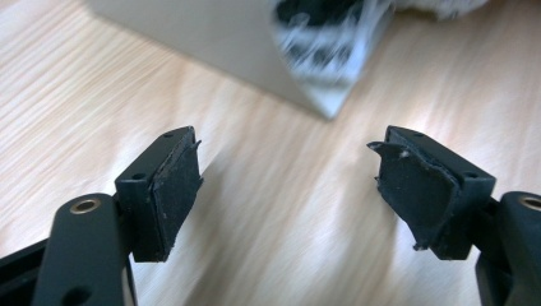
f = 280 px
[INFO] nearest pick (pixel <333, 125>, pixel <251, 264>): Pixel <251, 264>
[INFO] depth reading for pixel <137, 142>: 11.3 cm
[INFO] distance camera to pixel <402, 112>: 12.0 cm
